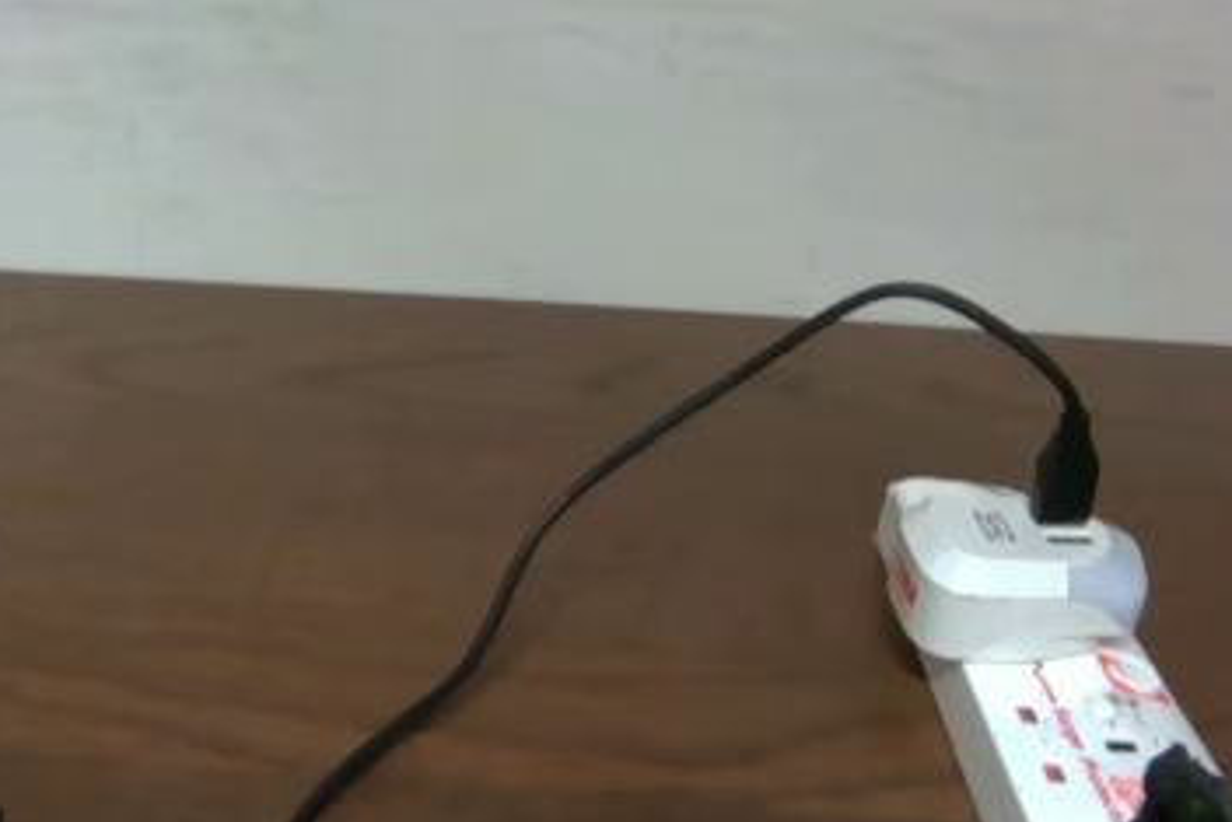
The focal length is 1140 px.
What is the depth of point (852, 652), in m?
0.37
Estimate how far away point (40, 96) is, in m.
0.58
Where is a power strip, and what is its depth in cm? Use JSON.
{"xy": [1058, 711], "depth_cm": 31.6}
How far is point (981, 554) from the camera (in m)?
0.35
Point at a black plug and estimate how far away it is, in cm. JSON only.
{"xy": [1069, 470], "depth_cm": 34.7}
